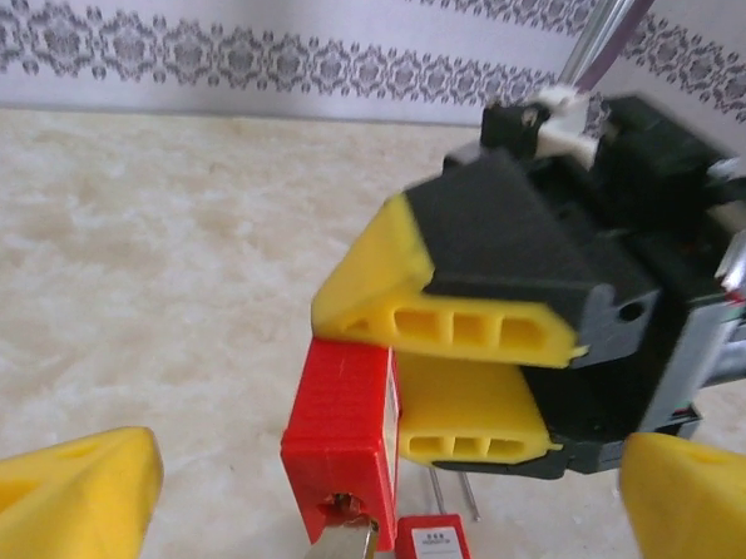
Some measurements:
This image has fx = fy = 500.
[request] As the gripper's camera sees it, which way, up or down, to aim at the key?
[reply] down
